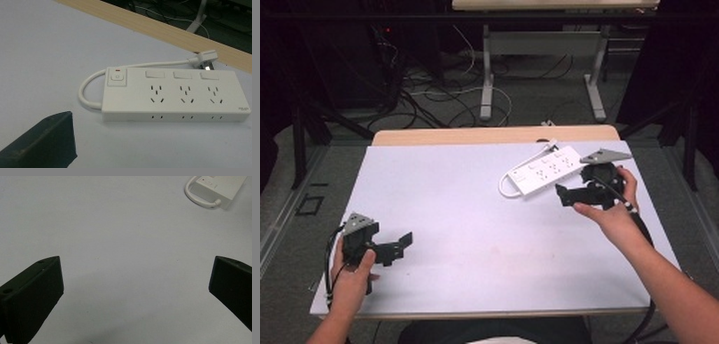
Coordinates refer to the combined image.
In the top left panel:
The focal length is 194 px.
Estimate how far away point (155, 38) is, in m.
0.437
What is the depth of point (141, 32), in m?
0.444
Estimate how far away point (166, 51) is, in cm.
37.9
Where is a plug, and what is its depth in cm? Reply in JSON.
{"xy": [203, 58], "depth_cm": 32.5}
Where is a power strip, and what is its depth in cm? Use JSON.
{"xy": [174, 94], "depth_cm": 28.4}
